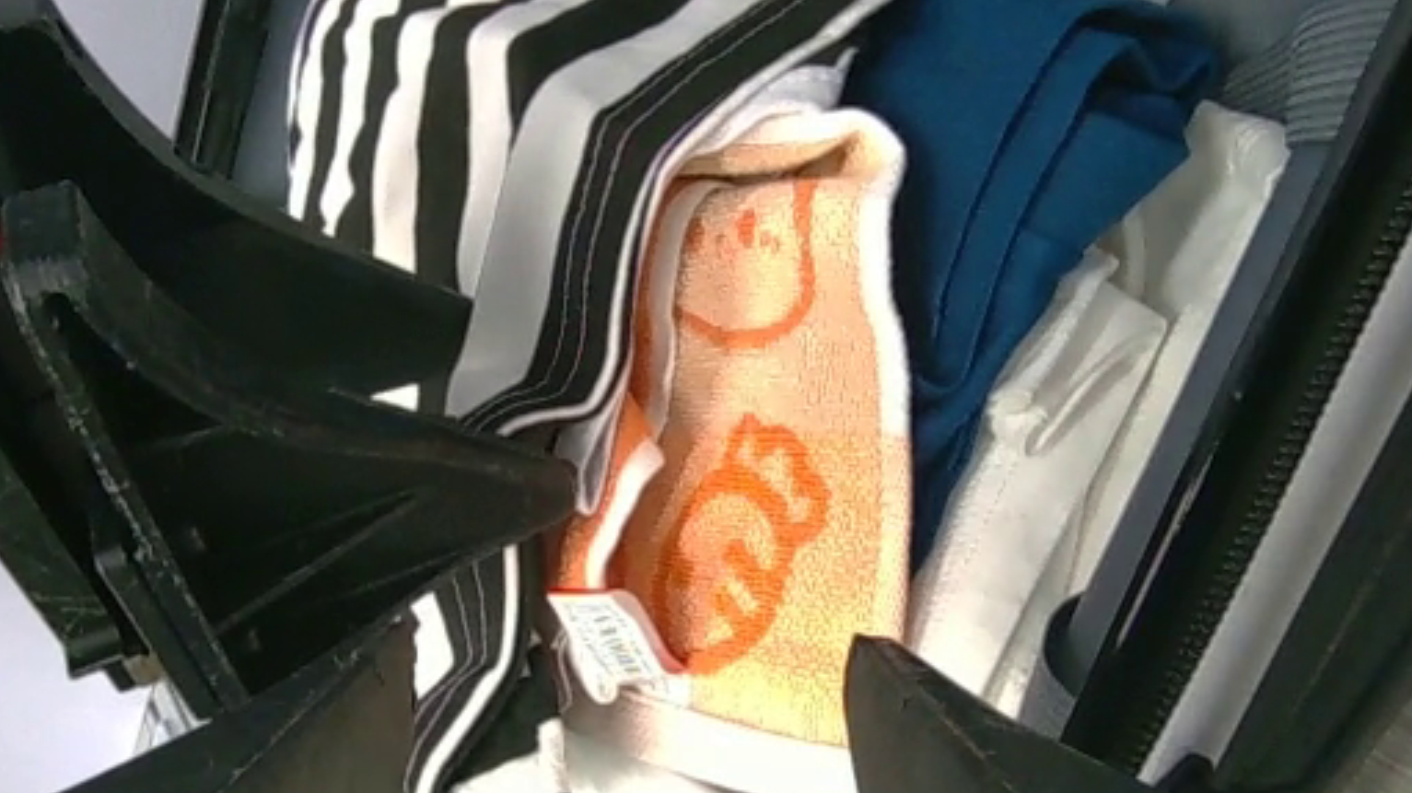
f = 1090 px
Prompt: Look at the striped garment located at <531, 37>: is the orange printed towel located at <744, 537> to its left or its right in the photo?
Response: Right.

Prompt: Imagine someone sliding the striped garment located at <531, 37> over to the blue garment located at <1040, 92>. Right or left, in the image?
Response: Right.

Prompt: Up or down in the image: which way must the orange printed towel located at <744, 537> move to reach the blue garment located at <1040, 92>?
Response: Up.

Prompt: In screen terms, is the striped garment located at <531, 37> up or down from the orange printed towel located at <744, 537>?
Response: Up.

